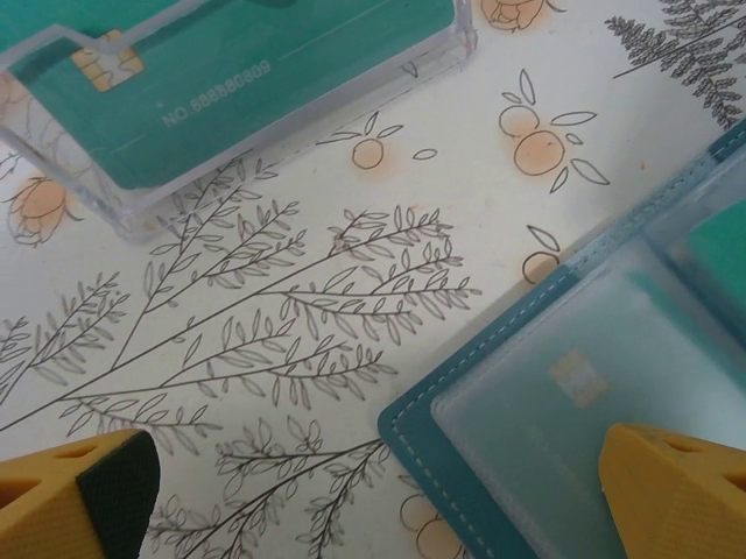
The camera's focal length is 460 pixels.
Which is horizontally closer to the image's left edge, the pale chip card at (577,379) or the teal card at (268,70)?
the teal card

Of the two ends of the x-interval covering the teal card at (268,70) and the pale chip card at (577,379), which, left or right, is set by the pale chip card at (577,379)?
right

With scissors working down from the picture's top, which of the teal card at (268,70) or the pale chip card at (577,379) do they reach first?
the teal card

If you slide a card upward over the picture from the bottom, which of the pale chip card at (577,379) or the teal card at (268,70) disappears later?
the teal card

